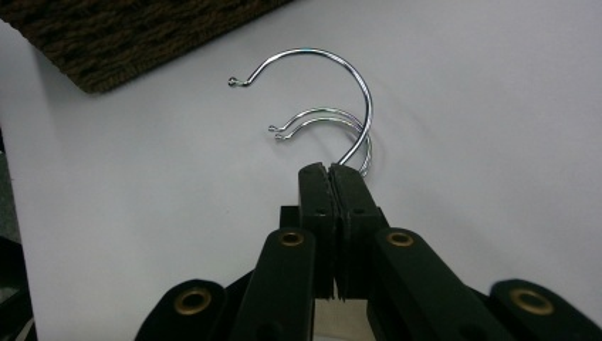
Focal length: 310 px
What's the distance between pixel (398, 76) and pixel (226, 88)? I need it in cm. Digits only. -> 10.4
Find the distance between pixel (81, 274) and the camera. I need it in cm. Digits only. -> 15.4
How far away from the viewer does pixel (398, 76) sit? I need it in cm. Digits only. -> 18.0
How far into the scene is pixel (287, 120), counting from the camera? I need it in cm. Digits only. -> 17.8
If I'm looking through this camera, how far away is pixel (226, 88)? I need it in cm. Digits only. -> 19.3
